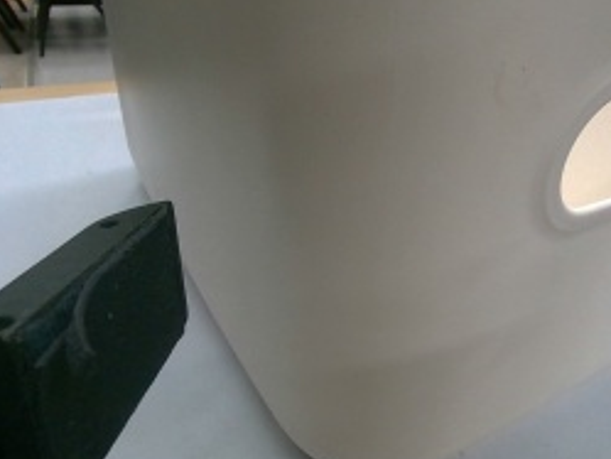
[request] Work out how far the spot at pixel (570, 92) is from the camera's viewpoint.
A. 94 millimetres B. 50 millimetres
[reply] A.
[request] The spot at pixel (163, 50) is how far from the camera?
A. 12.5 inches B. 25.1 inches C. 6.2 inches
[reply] C.
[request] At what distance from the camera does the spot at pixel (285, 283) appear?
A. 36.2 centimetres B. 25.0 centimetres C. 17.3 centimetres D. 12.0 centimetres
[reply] D.
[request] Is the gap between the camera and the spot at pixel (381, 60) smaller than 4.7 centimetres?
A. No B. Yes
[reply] A.
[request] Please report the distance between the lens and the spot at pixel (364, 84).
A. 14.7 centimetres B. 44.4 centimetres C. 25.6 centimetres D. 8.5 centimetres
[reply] D.
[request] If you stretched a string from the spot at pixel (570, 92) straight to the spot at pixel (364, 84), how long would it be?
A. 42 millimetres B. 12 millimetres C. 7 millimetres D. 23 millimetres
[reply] A.
